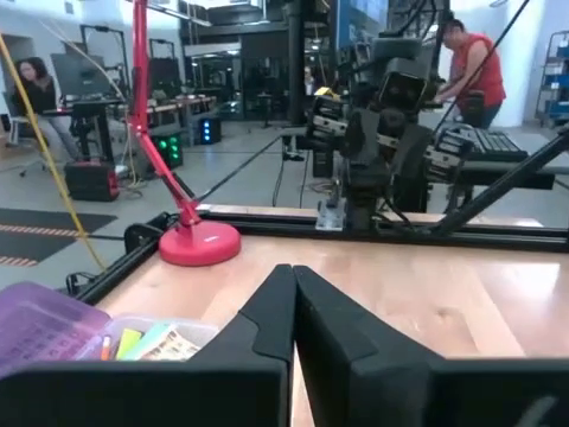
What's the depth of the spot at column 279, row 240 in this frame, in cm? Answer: around 75.0 centimetres
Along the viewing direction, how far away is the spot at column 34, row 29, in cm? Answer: around 494.4 centimetres
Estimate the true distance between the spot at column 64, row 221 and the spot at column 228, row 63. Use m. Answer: around 3.087 metres
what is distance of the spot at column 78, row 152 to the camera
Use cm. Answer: around 444.2 centimetres
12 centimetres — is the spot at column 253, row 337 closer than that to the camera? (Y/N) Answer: Y
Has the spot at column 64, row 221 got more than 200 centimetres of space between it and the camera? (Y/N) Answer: Y
